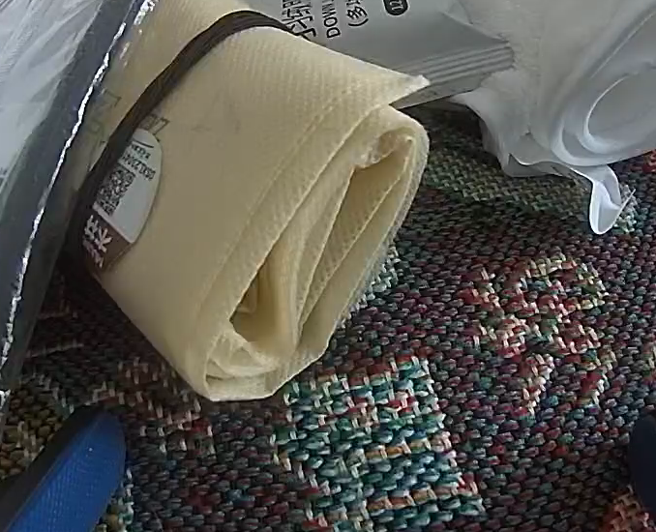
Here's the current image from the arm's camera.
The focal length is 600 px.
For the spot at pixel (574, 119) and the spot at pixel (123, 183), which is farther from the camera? spot at pixel (574, 119)
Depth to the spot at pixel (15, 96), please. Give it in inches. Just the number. 4.6
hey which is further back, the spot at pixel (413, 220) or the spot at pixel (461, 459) spot at pixel (413, 220)
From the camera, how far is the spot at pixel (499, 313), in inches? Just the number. 5.0
